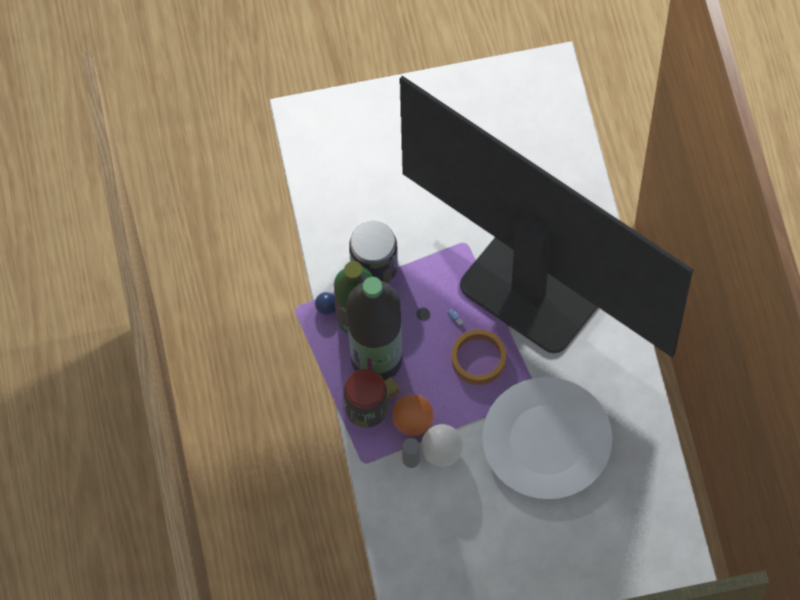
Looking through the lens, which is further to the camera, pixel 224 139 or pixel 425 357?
pixel 224 139

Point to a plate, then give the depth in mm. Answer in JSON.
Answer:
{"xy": [547, 438], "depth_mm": 4454}

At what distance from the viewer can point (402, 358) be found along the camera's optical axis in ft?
14.83

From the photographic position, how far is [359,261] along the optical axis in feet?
14.75

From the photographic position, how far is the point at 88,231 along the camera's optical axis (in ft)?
18.36

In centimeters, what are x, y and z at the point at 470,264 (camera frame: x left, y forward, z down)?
(-12.2, 458.8, -6.2)

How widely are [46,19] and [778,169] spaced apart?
162.5 centimetres

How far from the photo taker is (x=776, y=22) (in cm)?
577.2

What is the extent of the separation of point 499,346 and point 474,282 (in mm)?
133

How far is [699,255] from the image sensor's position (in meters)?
4.92

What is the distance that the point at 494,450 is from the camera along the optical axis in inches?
174.75

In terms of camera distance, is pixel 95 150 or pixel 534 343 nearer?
pixel 534 343

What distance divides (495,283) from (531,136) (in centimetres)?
29.8

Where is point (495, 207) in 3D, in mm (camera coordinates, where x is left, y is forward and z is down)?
(-158, 4387, -153)

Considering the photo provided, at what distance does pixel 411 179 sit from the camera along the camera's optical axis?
14.874 feet

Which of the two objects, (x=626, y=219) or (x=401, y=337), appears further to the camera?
(x=626, y=219)

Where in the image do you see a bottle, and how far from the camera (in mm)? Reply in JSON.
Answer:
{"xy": [375, 327], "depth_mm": 4287}

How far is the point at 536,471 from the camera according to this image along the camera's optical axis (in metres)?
4.43

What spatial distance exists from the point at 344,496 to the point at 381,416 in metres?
0.93
